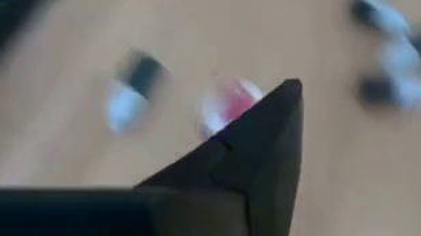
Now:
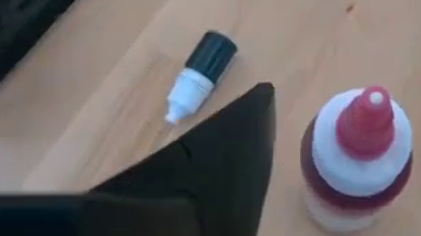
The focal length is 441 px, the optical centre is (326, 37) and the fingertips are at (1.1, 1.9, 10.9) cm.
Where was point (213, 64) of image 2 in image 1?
[145, 83]
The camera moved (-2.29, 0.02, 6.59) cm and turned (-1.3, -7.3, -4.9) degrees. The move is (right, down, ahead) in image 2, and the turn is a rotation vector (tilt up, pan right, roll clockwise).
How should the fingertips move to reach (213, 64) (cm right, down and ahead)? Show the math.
Match in image 1: (145, 83)
Lens distortion: small
Without the rotation = (145, 83) rotated by (1.3, 7.3, 4.9) degrees = (205, 59)
Disparity in x = 205 − 213 = -8 px, too small to triangulate
Depth ≈ 21.6 cm
Right of the camera = (x − centre x) × depth / focal length = (213 − 326) × 21.6 / 441 = -5.5 cm
Down from the camera = (y − centre y) × depth / focal length = (64 − 37) × 21.6 / 441 = 1.3 cm
From the fingertips = (right, down, depth) − fingertips = (-5.5, 1.3, 21.6) − (1.1, 1.9, 10.9) = (-6.6, -0.6, 10.7) cm
Between the fingers? no
